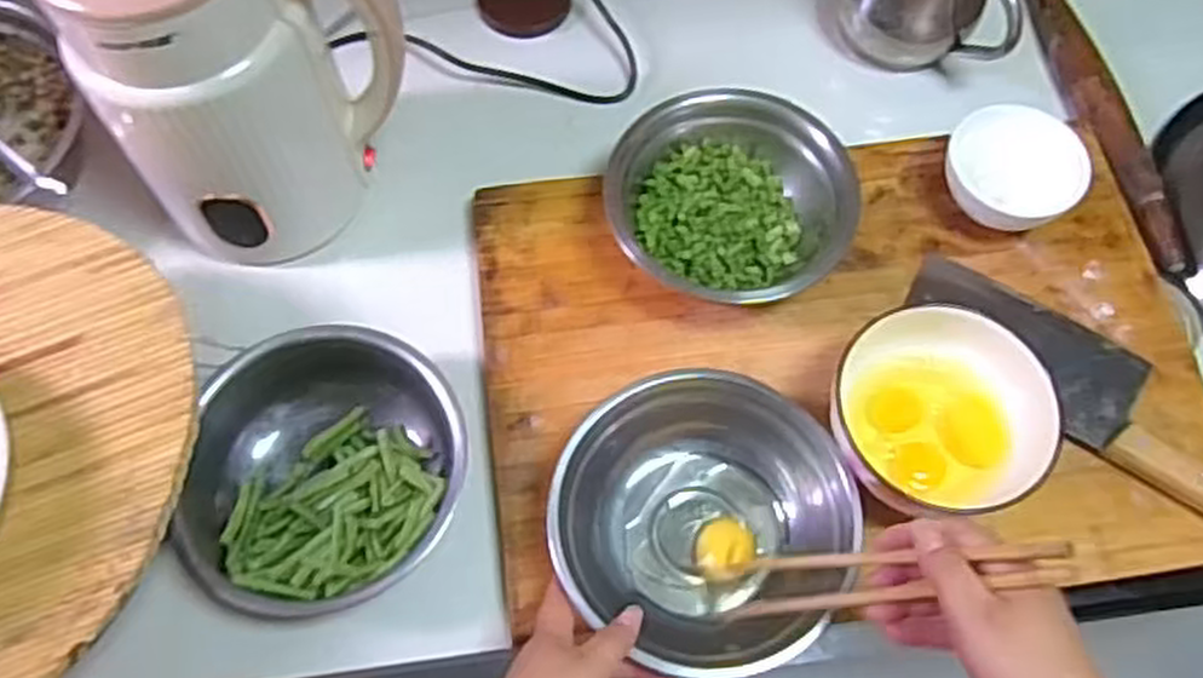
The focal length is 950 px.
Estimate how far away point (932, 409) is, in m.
0.583
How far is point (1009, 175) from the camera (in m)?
0.675
